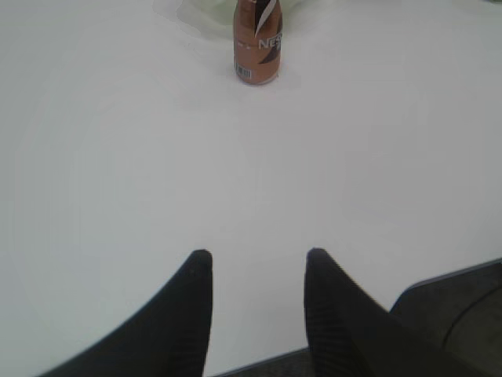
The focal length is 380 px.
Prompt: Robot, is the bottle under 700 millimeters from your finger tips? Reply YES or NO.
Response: YES.

